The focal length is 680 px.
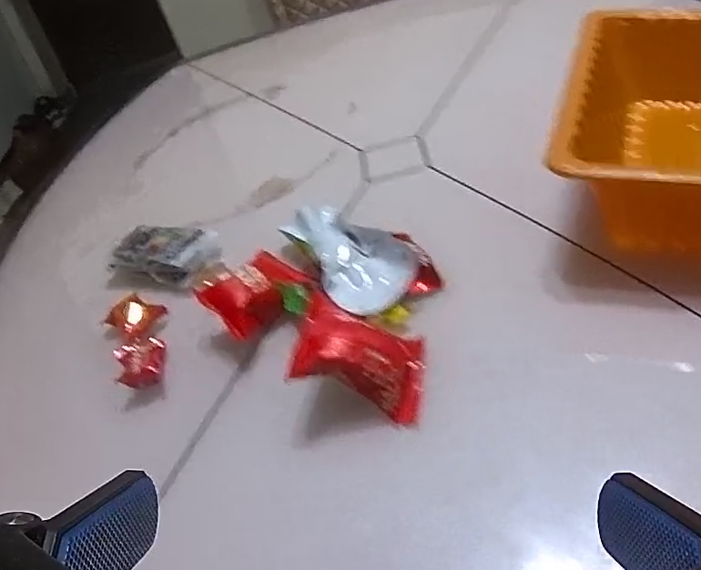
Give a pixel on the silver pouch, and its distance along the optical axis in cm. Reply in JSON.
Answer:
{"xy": [361, 263], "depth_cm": 37.7}

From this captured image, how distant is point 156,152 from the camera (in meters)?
0.62

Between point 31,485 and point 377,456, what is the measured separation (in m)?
0.21

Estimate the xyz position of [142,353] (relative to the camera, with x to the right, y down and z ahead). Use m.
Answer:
(-0.121, 0.039, 0.383)

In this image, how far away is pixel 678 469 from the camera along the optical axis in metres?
0.26

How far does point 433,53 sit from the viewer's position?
60.9cm

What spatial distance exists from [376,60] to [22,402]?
43.7cm

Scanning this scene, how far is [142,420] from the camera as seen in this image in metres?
0.37

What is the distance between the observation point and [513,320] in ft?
1.13

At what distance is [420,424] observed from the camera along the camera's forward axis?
0.32 meters

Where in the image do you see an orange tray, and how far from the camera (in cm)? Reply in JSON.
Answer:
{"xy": [571, 139], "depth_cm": 33.1}

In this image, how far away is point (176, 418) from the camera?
14.33 inches

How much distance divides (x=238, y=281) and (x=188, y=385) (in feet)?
0.22

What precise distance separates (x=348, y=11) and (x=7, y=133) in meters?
2.54

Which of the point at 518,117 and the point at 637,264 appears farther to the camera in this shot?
the point at 518,117

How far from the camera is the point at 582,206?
0.40m

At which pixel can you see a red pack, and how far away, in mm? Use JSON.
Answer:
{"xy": [361, 364], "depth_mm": 309}

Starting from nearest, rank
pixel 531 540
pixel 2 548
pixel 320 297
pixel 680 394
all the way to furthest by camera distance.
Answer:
pixel 2 548, pixel 531 540, pixel 680 394, pixel 320 297

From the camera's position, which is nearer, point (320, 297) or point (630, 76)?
point (320, 297)

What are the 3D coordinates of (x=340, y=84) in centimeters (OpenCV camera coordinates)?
(-1.1, -18.6, 61.2)
